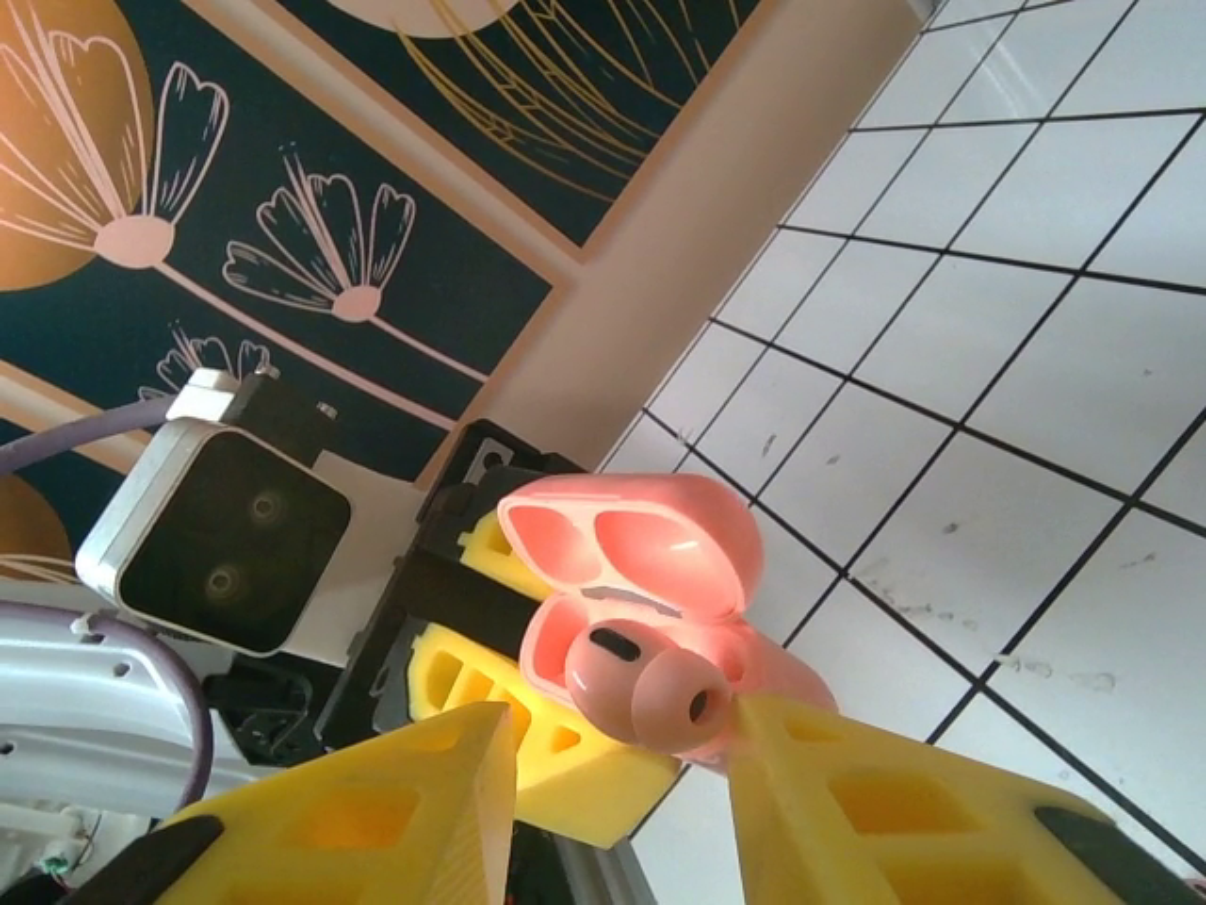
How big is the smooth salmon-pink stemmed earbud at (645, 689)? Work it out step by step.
Real span ≈ 2.2 cm
Endpoints: (572, 646), (717, 733)
Apparent span = √((717 − 572)² + (733 − 646)²) = 169 px
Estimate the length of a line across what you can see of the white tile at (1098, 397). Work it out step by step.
Real span ≈ 9.5 cm
Endpoints: (1050, 459), (1180, 293)
Apparent span = √((1180 − 1050)² + (459 − 293)²) = 211 px
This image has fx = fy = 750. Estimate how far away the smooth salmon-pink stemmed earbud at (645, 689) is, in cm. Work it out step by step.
Distance from the camera = focal length × real span ÷ apparent span = 750 × 2.2 ÷ 169 = 9.8 cm
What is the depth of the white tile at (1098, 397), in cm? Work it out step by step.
Distance from the camera = focal length × real span ÷ apparent span = 750 × 9.5 ÷ 211 = 33.8 cm
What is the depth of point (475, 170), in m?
0.640
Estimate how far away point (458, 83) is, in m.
0.612
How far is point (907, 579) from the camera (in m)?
0.376
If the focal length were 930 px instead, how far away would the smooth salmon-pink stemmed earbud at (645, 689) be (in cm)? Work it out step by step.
Distance from the camera = focal length × real span ÷ apparent span = 930 × 2.2 ÷ 169 = 12.1 cm
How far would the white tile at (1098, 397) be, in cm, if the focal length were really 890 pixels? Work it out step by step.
Distance from the camera = focal length × real span ÷ apparent span = 890 × 9.5 ÷ 211 = 40.1 cm
